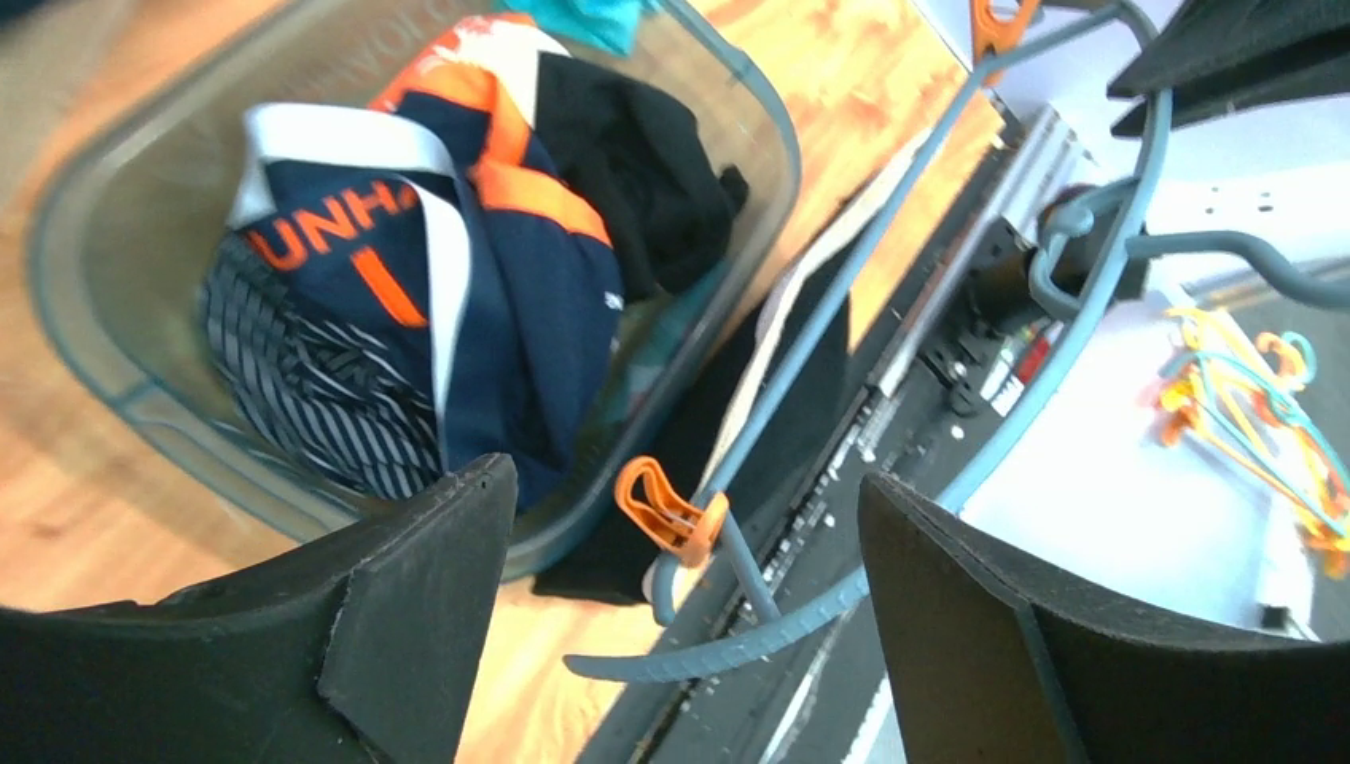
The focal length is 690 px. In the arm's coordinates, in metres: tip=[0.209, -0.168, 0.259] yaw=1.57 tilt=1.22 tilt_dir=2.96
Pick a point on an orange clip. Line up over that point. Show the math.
Orange clip: at (682, 526)
Going straight down, the gripper lands at: (477, 547)
Gap right in the image ≈ 0.028 m
Gap up in the image ≈ -0.003 m
Image right, in the arm's axes = (cos(yaw), sin(yaw)) = (cos(1.57), sin(1.57)) = (0.001, 1.000)
Image up, in the arm's axes = (-sin(yaw), cos(yaw)) = (-1.000, 0.001)
Move = gap right × image right + gap up × image up = 0.028 × (0.001, 1.000) + (-0.003) × (-1.000, 0.001) = (0.003, 0.028) m
Goal = tip + move = (0.209, -0.168) + (0.003, 0.028) = (0.212, -0.140) m
Distance to move = √(0.003² + 0.028²) = 0.028 m
Lined up before moving (within 0.02 m)? 0.028 ≥ 0.02, so no
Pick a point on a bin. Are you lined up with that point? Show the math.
Bin: at (128, 229)
Going straight down, the gripper lands at: (477, 547)
Gap right in the image ≈ -0.164 m
Gap up in the image ≈ 0.111 m
Image right, in the arm's axes = (cos(yaw), sin(yaw)) = (cos(1.57), sin(1.57)) = (0.001, 1.000)
Image up, in the arm's axes = (-sin(yaw), cos(yaw)) = (-1.000, 0.001)
Move = gap right × image right + gap up × image up = -0.164 × (0.001, 1.000) + 0.111 × (-1.000, 0.001) = (-0.111, -0.164) m
Goal = tip + move = (0.209, -0.168) + (-0.111, -0.164) = (0.098, -0.332) m
Distance to move = √((-0.111)² + (-0.164)²) = 0.198 m
Lined up (within 0.02 m)? 0.198 ≥ 0.02, so no
